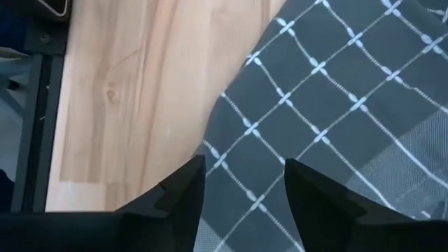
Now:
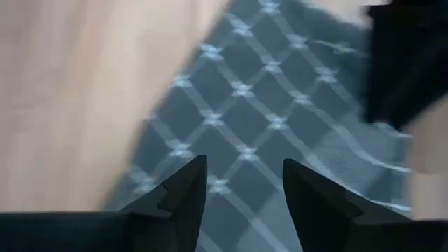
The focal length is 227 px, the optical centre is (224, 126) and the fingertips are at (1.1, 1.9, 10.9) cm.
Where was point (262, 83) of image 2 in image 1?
[341, 60]
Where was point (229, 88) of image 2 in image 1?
[308, 65]
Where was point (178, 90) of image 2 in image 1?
[249, 68]
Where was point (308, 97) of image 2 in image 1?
[397, 73]
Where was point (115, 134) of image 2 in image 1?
[189, 111]
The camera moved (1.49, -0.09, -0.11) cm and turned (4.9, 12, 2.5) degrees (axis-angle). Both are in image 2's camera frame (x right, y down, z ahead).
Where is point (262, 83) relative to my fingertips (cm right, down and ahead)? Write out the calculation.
In image 1: (341, 60)
Lens distortion: small
With the camera's turn undone = (341, 60) rotated by (-4.9, -12, -2.5) degrees = (282, 81)
Disparity in x = 282 − 262 = 20 px
Pixels from centre = 282 − 224 = 58 px
Depth = (focal length × move right − pixels from centre × move ahead) / disparity = (227 × 1.49 − 58 × (-0.11)) / 20 = (338.23 − (-6.38)) / 20 = 344.61 / 20 = 17.2 cm
Right of the camera = (x − centre x) × depth / focal length = (262 − 224) × 17.2 / 227 = 2.9 cm
Down from the camera = (y − centre y) × depth / focal length = (83 − 126) × 17.2 / 227 = -3.3 cm
Offset = (right, down, depth) − fingertips = (2.9, -3.3, 17.2) − (1.1, 1.9, 10.9) = (1.8, -5.2, 6.3) cm
Would closing now pinch that exact spot? no
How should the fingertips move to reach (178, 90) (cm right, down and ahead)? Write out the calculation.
In image 1: (249, 68)
Lens distortion: small
With the camera's turn undone = (249, 68) rotated by (-4.9, -12, -2.5) degrees = (199, 88)
Disparity in x = 199 − 178 = 21 px
Pixels from centre = 199 − 224 = -25 px
Depth = (focal length × move right − pixels from centre × move ahead) / disparity = (227 × 1.49 − (-25) × (-0.11)) / 21 = (338.23 − 2.75) / 21 = 335.48 / 21 = 16.0 cm
Right of the camera = (x − centre x) × depth / focal length = (178 − 224) × 16.0 / 227 = -3.2 cm
Down from the camera = (y − centre y) × depth / focal length = (90 − 126) × 16.0 / 227 = -2.5 cm
Offset = (right, down, depth) − fingertips = (-3.2, -2.5, 16.0) − (1.1, 1.9, 10.9) = (-4.3, -4.4, 5.1) cm
Would closing now pinch that exact spot? no
